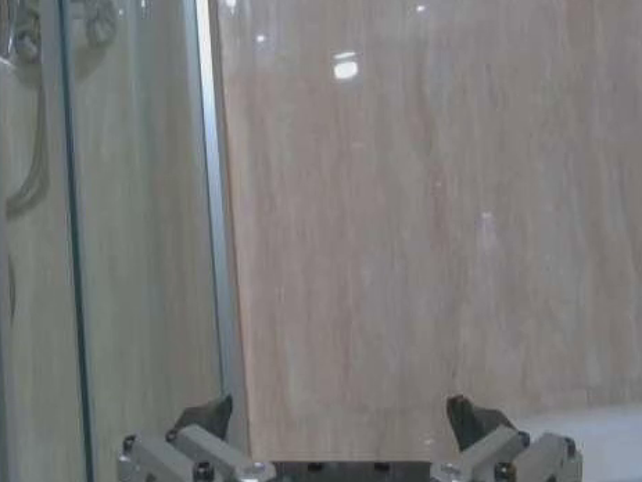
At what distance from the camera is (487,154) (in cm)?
80.2

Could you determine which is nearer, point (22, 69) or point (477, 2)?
point (22, 69)

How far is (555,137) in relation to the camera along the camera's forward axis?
791mm

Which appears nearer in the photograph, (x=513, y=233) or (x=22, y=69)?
(x=22, y=69)

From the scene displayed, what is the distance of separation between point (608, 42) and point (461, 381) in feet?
1.67

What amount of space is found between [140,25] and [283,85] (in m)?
0.28

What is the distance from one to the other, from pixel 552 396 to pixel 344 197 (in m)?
0.44

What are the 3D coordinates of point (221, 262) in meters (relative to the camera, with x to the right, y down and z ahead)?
(-0.178, 0.029, 0.801)

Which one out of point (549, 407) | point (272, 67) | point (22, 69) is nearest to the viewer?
point (22, 69)

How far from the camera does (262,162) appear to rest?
0.85 m

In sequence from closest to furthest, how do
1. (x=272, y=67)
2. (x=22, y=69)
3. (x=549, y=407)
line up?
1. (x=22, y=69)
2. (x=549, y=407)
3. (x=272, y=67)

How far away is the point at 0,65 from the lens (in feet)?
1.36

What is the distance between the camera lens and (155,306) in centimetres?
61.4

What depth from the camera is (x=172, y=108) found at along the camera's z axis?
28.58 inches

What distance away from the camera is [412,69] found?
83.2 cm

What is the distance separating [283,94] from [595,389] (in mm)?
668

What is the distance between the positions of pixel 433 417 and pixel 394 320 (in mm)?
141

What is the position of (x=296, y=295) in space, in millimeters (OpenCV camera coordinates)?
(-47, 74, 819)

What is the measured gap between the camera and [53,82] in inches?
17.54

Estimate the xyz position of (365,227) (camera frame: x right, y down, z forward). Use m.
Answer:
(0.077, -0.017, 0.816)

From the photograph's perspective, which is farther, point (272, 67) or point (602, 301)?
point (272, 67)

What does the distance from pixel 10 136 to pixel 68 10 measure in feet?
0.40

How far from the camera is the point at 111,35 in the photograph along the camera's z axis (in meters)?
0.55
